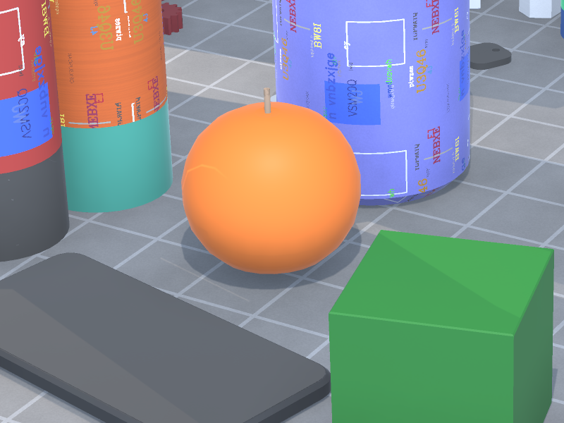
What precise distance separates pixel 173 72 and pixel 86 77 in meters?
0.167

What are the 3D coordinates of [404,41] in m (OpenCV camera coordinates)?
(0.051, -0.070, 0.928)

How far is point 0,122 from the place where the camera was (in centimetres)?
90.6

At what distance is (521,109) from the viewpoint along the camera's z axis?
1.050 meters

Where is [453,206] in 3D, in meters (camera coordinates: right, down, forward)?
(0.074, -0.002, 0.962)

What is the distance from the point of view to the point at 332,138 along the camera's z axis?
89.1cm

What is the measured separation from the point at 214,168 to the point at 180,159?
0.447ft

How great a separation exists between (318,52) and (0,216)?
0.486ft

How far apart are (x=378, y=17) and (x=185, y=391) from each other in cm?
19.3

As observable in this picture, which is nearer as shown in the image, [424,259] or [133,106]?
[424,259]

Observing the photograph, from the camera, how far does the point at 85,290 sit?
2.920 feet

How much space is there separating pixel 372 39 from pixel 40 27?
13.6 centimetres

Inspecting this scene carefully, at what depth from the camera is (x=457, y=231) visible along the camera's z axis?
0.941 meters

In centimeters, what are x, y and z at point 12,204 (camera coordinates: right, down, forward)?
(-11.1, -0.3, 92.3)

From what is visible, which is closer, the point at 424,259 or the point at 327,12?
the point at 424,259

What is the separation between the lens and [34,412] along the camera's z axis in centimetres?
82.4

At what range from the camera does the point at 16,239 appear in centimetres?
93.0

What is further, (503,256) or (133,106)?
(133,106)

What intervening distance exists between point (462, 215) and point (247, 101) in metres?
0.159

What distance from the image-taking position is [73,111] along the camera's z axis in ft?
3.117

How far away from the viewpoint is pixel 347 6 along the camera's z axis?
920mm
